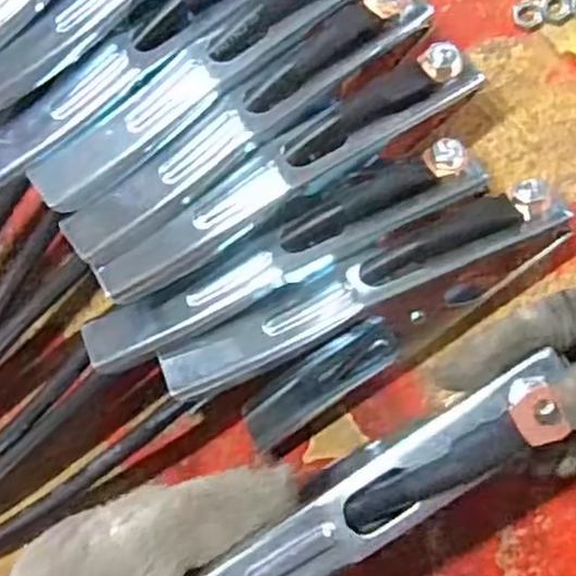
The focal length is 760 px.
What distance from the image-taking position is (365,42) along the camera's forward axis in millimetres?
290

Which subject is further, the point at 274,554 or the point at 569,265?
the point at 569,265

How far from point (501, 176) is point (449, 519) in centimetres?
15.3

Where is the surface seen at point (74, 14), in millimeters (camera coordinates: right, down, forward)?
(-84, -107, 287)

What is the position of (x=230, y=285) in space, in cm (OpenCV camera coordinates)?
(-2.2, -0.2, 29.8)

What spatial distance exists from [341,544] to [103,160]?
15.8cm

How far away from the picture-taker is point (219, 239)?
290mm

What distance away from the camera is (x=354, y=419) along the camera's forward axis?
35.8 centimetres

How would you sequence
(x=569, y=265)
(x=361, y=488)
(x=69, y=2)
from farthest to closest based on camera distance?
(x=569, y=265) > (x=69, y=2) > (x=361, y=488)

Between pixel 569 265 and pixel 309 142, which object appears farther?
pixel 569 265

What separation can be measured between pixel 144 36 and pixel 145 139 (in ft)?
0.134

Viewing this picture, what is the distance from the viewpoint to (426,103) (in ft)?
0.958

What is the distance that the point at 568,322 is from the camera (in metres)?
0.251

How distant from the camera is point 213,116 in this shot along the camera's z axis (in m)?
0.286

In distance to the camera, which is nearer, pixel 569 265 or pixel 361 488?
pixel 361 488

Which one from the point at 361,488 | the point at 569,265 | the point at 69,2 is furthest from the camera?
the point at 569,265

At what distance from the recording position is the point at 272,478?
29.3cm

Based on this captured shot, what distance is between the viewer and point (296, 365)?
1.178ft

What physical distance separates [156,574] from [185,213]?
0.399 ft

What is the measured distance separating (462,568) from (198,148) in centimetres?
21.8

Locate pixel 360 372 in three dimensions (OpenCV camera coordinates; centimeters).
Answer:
(3.2, 3.6, 34.9)

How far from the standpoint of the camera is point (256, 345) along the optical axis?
0.298 meters

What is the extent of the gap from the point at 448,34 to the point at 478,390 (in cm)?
16.0
